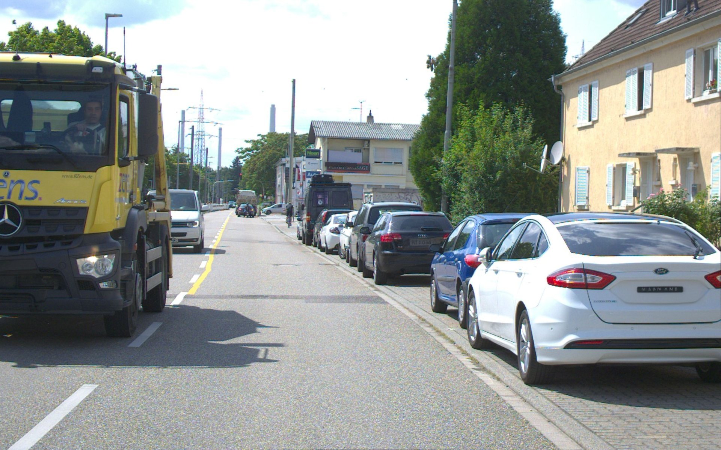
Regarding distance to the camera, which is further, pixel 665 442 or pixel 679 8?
pixel 679 8

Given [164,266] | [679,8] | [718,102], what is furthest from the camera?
[679,8]

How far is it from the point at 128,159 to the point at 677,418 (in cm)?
710

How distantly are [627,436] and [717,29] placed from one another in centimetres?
2656

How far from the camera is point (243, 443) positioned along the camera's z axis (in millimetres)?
8283

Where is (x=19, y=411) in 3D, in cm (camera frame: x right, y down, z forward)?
(-248, 139, 942)

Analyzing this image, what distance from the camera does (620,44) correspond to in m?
44.2

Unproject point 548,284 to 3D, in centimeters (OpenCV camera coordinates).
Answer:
(159, 53, 1077)

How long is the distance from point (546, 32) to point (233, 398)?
52.7 meters

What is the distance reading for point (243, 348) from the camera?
1377cm

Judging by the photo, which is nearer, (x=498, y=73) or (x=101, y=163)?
(x=101, y=163)

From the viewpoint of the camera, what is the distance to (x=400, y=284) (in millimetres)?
24971

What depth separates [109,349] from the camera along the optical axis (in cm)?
1348

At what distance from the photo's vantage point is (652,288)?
10.2m

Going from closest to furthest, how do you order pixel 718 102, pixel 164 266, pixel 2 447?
1. pixel 2 447
2. pixel 164 266
3. pixel 718 102

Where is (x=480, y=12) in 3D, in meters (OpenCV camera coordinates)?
(5.77, -9.73, 60.67)

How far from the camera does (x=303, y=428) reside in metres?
9.00

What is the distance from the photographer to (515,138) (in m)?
50.6

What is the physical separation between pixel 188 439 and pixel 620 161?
34.9 m

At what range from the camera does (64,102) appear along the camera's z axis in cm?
1567

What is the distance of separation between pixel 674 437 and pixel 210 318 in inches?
383

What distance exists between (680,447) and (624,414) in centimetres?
138

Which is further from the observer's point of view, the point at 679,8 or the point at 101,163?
the point at 679,8
